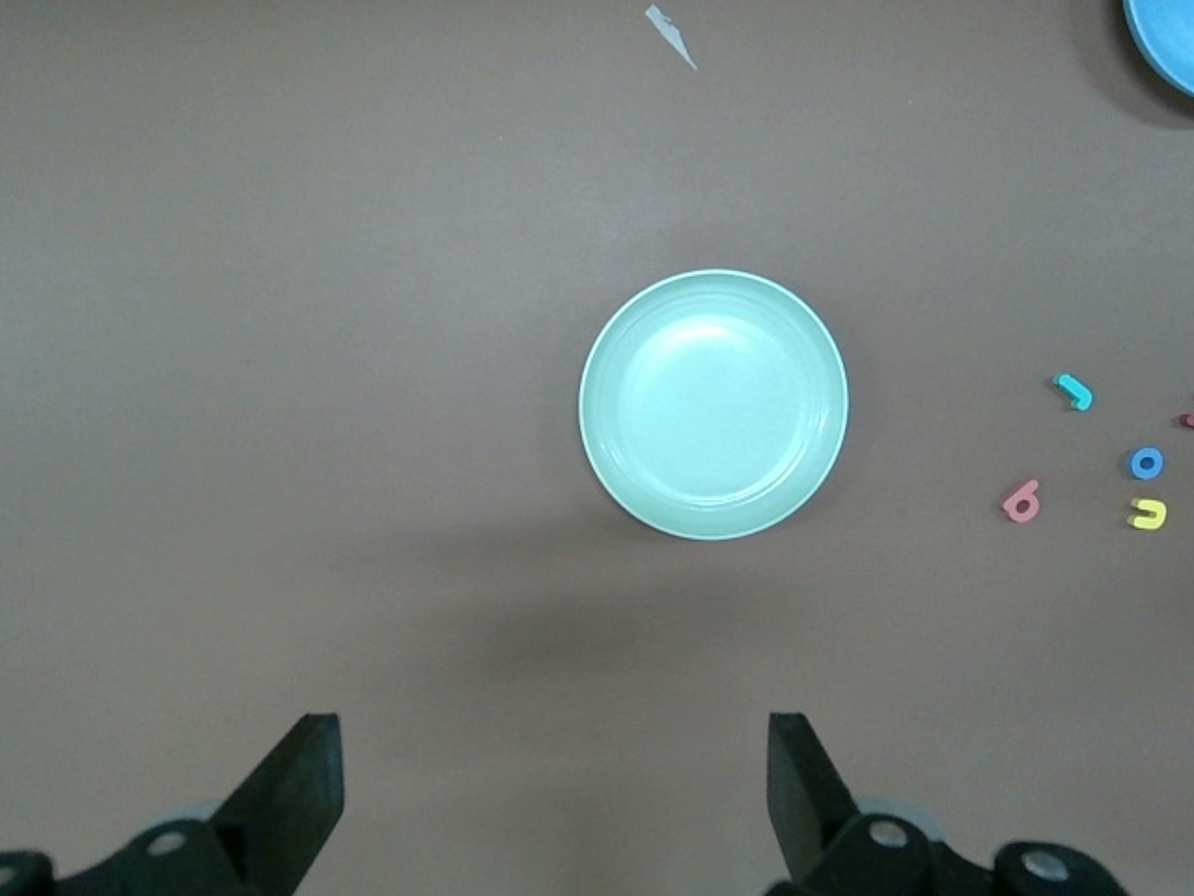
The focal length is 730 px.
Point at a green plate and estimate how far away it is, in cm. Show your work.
Position in the image: (711, 406)
Edge pixels: (713, 269), (713, 540)
Size in pixels = 540 - 269 = 271 px
Actual size ≈ 19.7 cm
Depth = focal length × actual size / size in pixels = 730 × 19.7 / 271 = 53.1 cm
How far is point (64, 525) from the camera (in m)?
0.556
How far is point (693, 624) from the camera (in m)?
0.575
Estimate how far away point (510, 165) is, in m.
0.525
